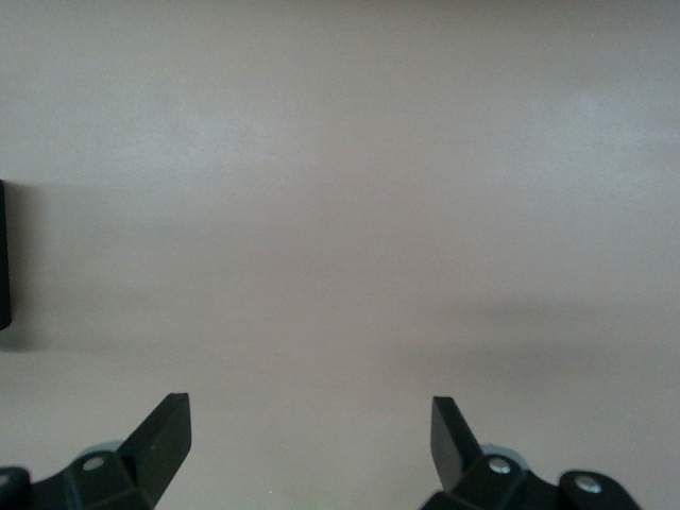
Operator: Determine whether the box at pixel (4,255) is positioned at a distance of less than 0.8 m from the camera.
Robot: Yes.
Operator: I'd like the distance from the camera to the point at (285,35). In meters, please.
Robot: Approximately 0.557 m.
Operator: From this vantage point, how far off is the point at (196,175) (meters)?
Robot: Approximately 0.583 m.
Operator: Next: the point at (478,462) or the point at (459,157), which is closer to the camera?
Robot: The point at (478,462).
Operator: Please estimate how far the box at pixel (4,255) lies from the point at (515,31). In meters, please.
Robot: Approximately 0.790 m.
